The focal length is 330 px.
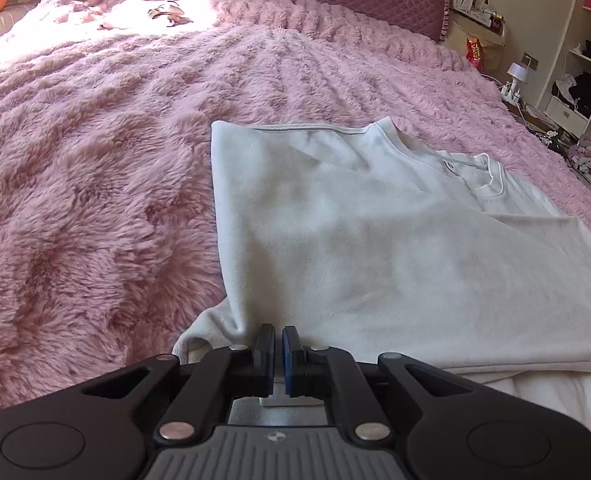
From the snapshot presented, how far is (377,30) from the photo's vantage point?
4.523 feet

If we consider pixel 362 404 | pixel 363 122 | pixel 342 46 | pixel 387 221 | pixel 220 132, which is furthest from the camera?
pixel 342 46

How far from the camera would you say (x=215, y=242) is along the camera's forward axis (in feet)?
0.609

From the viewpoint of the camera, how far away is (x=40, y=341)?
0.371ft

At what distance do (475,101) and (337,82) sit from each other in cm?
64.2

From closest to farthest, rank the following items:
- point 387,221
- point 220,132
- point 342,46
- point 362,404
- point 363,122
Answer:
point 362,404
point 387,221
point 220,132
point 363,122
point 342,46

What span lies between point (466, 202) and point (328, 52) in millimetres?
820

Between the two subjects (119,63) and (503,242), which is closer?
(503,242)

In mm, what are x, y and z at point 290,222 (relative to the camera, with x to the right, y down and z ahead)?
(-3, -11, 206)

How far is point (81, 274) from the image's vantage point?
0.476 feet

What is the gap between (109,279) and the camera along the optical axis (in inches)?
5.82

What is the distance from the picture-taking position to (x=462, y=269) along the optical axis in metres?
0.214

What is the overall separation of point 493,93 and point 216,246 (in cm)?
142.2

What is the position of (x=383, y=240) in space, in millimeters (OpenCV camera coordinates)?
(58, 0, 216)

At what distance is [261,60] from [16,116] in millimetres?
468

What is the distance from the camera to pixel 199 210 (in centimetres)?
20.2

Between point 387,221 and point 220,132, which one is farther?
point 220,132

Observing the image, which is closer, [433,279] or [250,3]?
[433,279]

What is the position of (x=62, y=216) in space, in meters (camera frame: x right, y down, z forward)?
(-0.142, -0.016, 0.168)

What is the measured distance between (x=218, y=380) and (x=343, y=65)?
836mm

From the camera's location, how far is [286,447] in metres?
0.054

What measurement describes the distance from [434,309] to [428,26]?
1968 millimetres

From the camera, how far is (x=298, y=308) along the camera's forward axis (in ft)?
0.537
